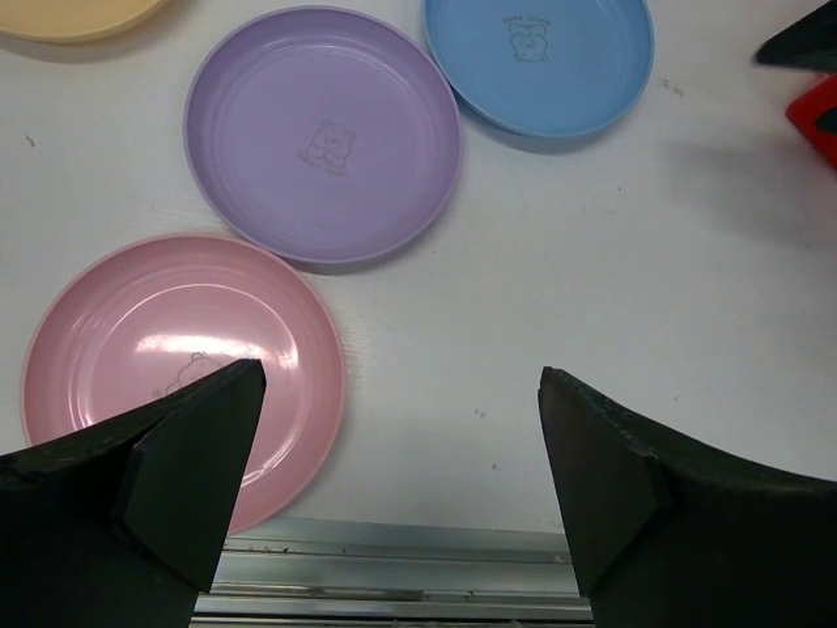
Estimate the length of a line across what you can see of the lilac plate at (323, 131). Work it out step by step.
True span ≈ 20.0 cm
Edge pixels: (185, 136), (461, 136)
Span in pixels = 461 − 185 = 276 px
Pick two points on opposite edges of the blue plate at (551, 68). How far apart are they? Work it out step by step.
True span ≈ 17.9 cm
Edge pixels: (441, 69), (650, 69)
Span in pixels = 650 − 441 = 209 px
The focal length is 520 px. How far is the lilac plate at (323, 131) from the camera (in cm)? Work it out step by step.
Distance = focal length × true span / span in pixels = 520 × 20.0 / 276 = 37.7 cm
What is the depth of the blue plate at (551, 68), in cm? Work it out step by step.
Distance = focal length × true span / span in pixels = 520 × 17.9 / 209 = 44.5 cm
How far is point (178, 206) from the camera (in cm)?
36.6
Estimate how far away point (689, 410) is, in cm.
41.1
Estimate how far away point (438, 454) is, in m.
0.372
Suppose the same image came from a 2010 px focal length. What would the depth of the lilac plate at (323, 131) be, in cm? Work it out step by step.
Distance = focal length × true span / span in pixels = 2010 × 20.0 / 276 = 145.7 cm
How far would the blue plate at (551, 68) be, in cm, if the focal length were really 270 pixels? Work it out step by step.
Distance = focal length × true span / span in pixels = 270 × 17.9 / 209 = 23.1 cm
